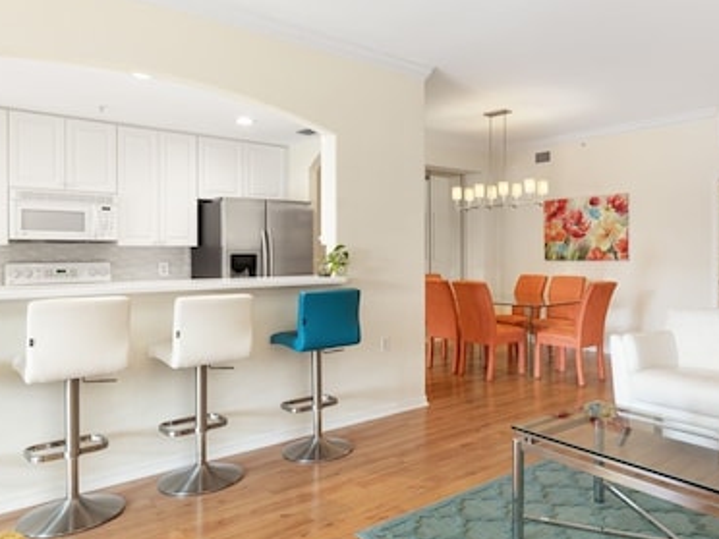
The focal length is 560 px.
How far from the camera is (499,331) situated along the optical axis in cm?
543

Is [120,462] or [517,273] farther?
[517,273]

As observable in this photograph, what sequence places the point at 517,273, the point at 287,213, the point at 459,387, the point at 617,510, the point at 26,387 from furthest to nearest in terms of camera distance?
the point at 517,273 > the point at 287,213 > the point at 459,387 > the point at 26,387 > the point at 617,510

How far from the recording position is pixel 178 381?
139 inches

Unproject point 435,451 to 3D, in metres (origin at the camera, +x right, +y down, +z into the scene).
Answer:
(0.50, 1.12, 3.55)

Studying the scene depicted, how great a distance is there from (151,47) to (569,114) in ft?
14.1

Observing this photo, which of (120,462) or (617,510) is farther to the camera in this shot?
(120,462)

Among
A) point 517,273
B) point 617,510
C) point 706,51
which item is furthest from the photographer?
point 517,273

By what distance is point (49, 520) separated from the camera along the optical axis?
289 centimetres

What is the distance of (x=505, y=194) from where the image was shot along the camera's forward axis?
18.0 feet

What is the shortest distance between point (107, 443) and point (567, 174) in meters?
5.81

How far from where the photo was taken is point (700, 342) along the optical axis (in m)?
3.49

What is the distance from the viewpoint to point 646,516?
2457 millimetres

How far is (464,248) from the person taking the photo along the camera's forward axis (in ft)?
26.6

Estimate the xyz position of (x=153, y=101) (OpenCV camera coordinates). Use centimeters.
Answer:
(-173, -146, 505)

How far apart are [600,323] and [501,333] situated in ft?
3.15

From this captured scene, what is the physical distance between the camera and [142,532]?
277 cm

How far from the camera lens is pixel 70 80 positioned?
450 centimetres

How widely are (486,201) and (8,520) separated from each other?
214 inches

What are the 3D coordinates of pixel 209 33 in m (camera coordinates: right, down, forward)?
(-0.87, -1.41, 3.43)

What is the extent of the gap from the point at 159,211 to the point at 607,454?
5108 millimetres

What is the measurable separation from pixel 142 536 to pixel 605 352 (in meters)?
5.14

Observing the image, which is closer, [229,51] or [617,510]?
[617,510]
